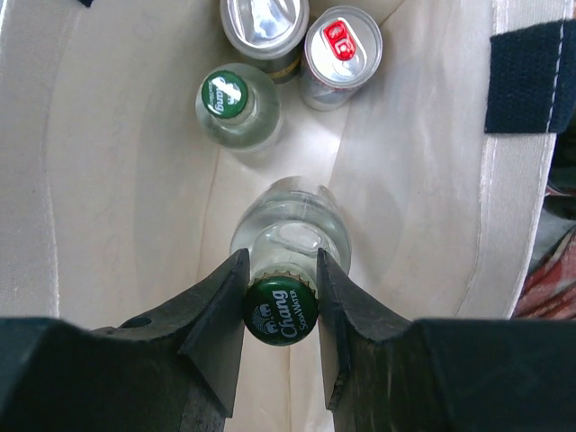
Suppose the green-capped bottle @ (238, 108) exactly fills one box and the green cap @ (225, 90) exactly fills another. Which box holds the green-capped bottle @ (238, 108), the bigger box or the smaller box? Answer in JSON.
Answer: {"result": "the bigger box"}
Would making a life-size cutout of the green cap @ (225, 90) as large as the green-capped bottle @ (238, 108) really is require scaling it up? Answer in JSON.
Answer: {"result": "yes"}
Sliding the canvas bag @ (122, 207) straight sideways out of the frame, which way is the longer trip, left or right? Answer in JSON.
Answer: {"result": "right"}
Would turning the camera left swing it toward or away from the canvas bag @ (122, 207)? Answer in JSON.
Answer: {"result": "toward"}
